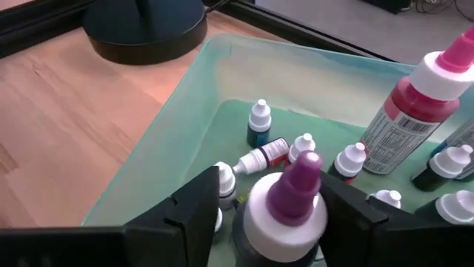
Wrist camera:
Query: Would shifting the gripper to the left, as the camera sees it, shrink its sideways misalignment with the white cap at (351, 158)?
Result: No
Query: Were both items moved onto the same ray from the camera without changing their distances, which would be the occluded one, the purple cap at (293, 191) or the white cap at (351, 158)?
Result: The white cap
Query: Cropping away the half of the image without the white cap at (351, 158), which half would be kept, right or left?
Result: Right
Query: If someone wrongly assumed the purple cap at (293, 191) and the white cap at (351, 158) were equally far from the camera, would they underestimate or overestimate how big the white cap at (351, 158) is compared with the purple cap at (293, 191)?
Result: Underestimate
